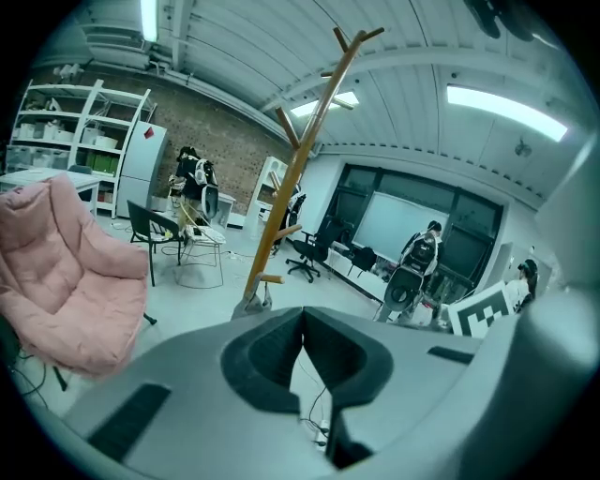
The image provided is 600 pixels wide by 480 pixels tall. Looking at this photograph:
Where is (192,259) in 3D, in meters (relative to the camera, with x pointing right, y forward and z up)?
(-1.279, 1.415, -0.243)

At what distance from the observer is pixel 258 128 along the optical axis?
8.373ft

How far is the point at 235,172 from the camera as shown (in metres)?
2.681

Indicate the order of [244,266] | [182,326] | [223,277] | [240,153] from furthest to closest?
1. [240,153]
2. [244,266]
3. [223,277]
4. [182,326]

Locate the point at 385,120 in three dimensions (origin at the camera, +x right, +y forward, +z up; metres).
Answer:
(1.311, 1.616, 1.842)

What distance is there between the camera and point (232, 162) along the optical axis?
8.335ft

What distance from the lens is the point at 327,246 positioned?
7.109 ft

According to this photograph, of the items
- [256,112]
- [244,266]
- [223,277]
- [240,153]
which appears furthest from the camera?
[240,153]

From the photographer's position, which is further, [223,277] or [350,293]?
[350,293]

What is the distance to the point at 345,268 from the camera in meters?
2.681

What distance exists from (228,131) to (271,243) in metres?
3.167

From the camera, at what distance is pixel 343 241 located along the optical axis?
10.228 feet

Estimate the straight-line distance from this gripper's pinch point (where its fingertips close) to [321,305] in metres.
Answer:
1.766

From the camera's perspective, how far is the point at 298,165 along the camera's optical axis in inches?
11.38

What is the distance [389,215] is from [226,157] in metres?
3.472

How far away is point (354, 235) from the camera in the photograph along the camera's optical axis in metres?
2.951

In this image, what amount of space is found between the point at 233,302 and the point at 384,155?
10.938 feet

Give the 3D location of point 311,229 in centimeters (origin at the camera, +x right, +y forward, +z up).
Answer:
(25.1, 341.4, 23.0)

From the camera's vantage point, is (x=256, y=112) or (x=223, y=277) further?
(x=256, y=112)

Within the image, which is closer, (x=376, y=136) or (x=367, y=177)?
(x=376, y=136)

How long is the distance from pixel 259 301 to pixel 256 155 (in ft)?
10.873

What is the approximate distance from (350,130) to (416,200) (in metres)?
1.867

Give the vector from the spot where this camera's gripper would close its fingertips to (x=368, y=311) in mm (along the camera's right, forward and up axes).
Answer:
(1030, 1803, -1074)

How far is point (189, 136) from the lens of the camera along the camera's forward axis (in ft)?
5.978

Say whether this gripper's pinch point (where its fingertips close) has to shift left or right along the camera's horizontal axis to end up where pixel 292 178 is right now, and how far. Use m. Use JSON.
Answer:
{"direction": "left", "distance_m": 0.029}

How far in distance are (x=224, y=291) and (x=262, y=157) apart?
288.8cm

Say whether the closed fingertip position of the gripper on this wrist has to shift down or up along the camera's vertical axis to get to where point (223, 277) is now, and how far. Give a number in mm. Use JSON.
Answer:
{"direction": "down", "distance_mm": 379}
